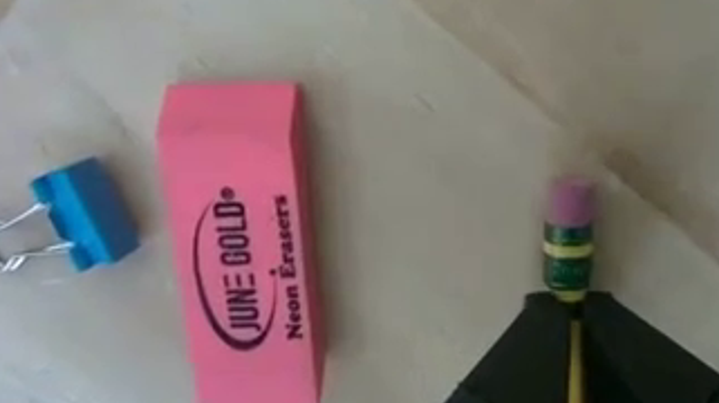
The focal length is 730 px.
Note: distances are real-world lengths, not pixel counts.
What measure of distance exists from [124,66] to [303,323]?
1.74 inches

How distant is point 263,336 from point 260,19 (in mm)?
46

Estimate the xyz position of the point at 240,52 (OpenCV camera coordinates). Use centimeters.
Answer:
(-1.6, -2.1, 10.6)

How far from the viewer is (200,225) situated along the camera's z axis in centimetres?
11.0

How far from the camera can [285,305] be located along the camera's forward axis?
110 mm

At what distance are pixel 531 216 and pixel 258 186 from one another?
0.04 m

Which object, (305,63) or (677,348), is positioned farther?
(305,63)

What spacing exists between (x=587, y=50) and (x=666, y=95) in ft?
0.04

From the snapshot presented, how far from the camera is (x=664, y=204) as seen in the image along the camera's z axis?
98 millimetres

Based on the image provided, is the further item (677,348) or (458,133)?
(458,133)

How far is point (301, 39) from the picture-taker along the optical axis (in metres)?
0.10

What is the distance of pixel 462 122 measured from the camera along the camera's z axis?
0.10 m

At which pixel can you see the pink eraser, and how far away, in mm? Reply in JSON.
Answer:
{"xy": [243, 274], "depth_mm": 110}

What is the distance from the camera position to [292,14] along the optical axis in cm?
10.3

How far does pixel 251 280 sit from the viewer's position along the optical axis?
0.11m

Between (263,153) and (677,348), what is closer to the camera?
(677,348)

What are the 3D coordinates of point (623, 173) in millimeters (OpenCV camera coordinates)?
(37, -4, 98)

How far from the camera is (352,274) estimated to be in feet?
0.36
